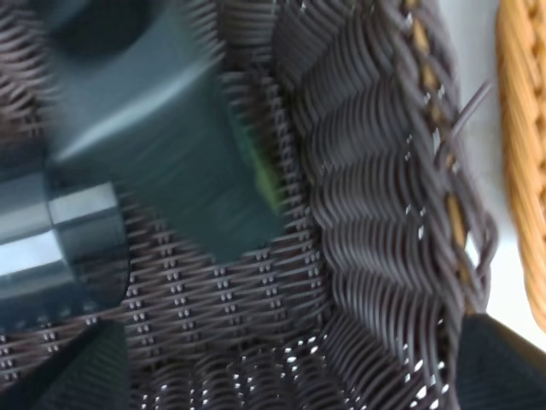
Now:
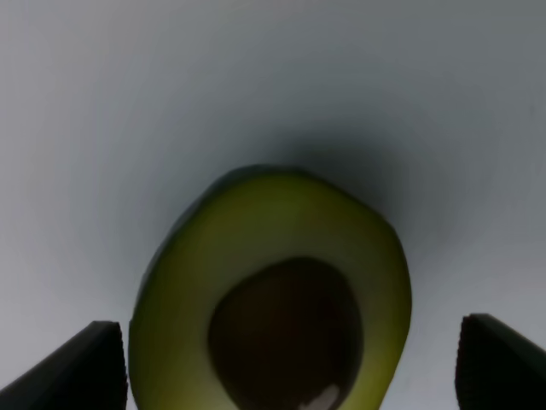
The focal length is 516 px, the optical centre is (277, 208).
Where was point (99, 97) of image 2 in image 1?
out of view
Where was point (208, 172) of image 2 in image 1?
out of view
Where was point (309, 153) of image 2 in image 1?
out of view
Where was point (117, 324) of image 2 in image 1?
on the gripper
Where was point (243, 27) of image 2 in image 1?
out of view
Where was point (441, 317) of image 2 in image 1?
out of view
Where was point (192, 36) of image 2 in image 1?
out of view
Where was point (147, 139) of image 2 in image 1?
out of view
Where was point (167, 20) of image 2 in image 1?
out of view
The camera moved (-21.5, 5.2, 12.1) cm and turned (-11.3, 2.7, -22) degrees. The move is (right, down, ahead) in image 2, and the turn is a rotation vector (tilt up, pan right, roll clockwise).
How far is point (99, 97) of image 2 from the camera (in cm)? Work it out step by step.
Same point in image 1: out of view, so can't triangulate
Depth by eye ~ 13.7 cm
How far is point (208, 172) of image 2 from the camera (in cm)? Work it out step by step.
Same point in image 1: out of view, so can't triangulate
Depth by eye ~ 14.4 cm
